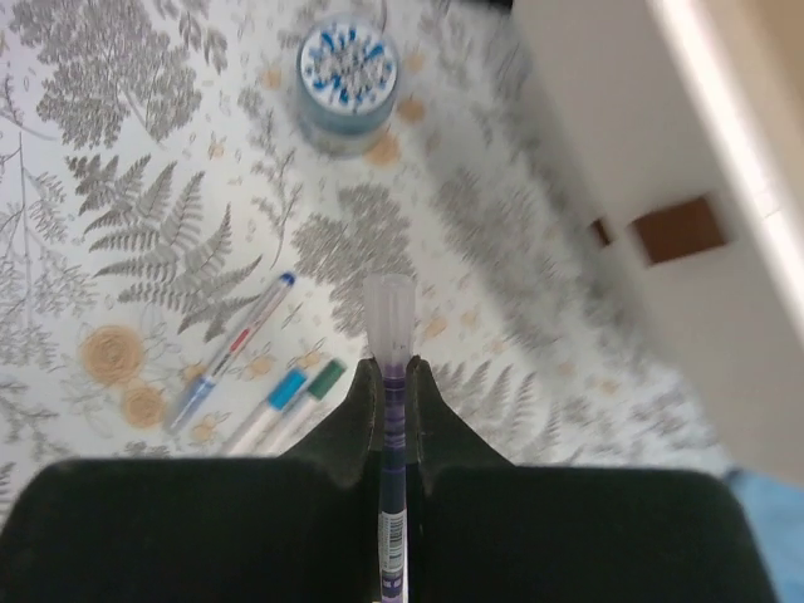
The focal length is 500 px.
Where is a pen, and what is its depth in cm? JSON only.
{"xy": [196, 392], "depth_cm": 33.3}
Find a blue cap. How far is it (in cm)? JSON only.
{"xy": [294, 380], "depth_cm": 34.8}
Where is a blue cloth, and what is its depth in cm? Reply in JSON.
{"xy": [771, 503], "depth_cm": 39.3}
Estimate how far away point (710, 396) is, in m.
0.22
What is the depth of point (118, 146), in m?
0.34
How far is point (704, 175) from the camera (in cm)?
17.0
